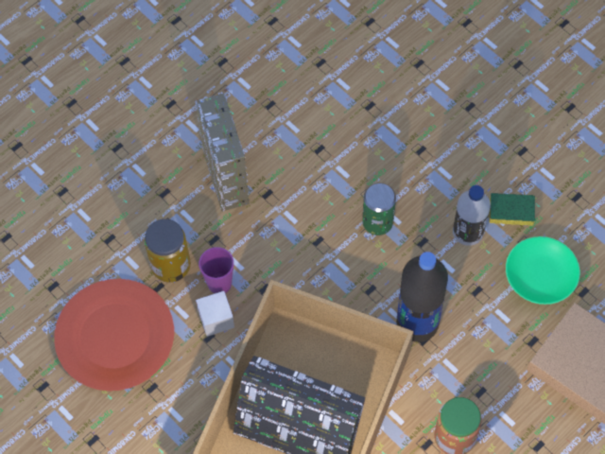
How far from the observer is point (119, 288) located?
297.1 cm

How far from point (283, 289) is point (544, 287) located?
0.549 m

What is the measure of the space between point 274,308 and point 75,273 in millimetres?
424

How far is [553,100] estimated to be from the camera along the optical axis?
316.4 centimetres

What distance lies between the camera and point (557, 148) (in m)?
3.112

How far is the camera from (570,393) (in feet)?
9.319

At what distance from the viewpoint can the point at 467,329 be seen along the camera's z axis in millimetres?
2935

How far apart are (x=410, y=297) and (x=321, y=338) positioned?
10.57 inches

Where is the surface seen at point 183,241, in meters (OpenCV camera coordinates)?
(-0.238, 0.029, 2.887)

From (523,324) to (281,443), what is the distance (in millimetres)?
559

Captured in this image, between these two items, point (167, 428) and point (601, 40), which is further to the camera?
point (601, 40)

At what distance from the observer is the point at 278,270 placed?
117.97 inches

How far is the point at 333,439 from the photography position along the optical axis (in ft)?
8.943

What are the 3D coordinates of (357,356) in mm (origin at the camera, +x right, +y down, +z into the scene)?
(112, 261, 2910)

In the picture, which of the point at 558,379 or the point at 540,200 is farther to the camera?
the point at 540,200

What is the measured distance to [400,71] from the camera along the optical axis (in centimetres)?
320.2

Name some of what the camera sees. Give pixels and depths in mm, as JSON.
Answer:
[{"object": "box", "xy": [296, 411], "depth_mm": 2716}, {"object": "can", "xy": [378, 208], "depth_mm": 2920}]
